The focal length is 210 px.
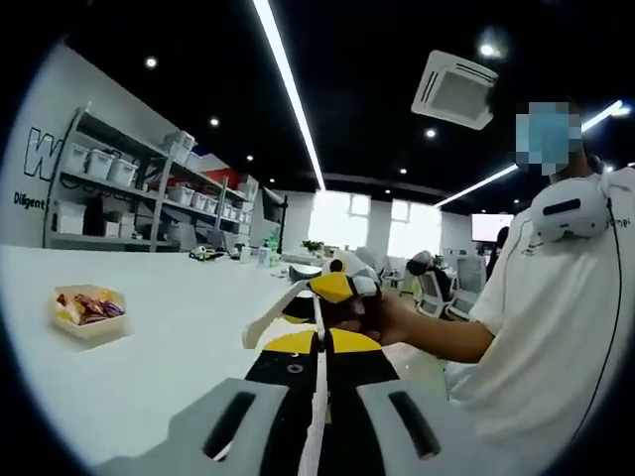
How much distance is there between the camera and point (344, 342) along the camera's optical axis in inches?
3.67

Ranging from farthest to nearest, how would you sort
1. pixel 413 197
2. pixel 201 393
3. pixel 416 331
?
pixel 413 197 → pixel 416 331 → pixel 201 393

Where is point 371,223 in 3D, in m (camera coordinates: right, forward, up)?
(1.293, 5.376, 0.383)

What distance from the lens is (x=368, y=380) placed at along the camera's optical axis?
0.205ft

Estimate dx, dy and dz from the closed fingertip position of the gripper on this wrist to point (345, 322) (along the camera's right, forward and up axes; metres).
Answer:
(0.033, 0.129, -0.058)

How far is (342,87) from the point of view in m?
2.074

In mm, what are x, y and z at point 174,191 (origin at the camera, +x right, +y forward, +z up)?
(-2084, 2365, 653)

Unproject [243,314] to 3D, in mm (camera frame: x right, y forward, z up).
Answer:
(-204, 492, -199)

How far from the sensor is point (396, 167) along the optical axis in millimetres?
3990

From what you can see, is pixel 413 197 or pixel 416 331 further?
pixel 413 197

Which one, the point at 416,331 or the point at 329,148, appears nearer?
the point at 416,331

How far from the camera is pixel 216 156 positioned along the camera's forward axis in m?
3.597

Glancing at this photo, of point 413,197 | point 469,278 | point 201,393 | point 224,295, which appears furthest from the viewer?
point 413,197

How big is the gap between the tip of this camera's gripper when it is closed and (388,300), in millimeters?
186

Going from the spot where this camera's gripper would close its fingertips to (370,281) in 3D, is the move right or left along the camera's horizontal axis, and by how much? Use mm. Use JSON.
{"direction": "right", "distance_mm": 58}

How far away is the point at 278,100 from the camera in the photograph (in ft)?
8.047

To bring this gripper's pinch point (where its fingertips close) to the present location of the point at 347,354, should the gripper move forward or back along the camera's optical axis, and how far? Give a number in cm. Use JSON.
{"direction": "back", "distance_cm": 4.3}

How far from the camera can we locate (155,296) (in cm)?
43.1

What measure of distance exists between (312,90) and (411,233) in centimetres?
435.7

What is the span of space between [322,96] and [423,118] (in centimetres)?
142.9

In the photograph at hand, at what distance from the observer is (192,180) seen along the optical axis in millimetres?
2814

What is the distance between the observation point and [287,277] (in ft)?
3.835

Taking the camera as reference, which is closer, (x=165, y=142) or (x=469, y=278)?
(x=469, y=278)

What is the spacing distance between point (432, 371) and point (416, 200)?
477.7 cm

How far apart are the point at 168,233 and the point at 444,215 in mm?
6327

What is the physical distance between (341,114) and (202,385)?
125.57 inches

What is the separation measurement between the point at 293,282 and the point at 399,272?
4878mm
